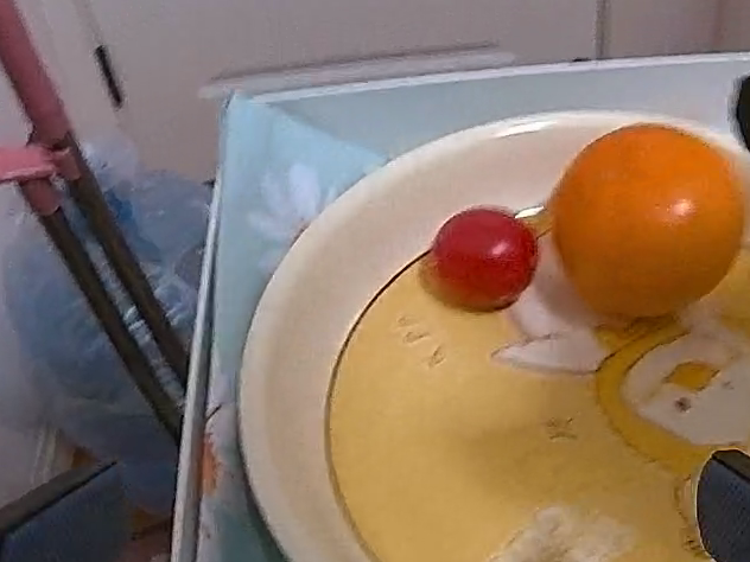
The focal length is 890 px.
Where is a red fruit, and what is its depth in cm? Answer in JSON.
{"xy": [481, 261], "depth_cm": 26.9}
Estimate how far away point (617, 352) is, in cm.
26.7
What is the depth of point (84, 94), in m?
1.310
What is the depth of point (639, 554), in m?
0.222
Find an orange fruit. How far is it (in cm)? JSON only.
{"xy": [646, 208], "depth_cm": 24.5}
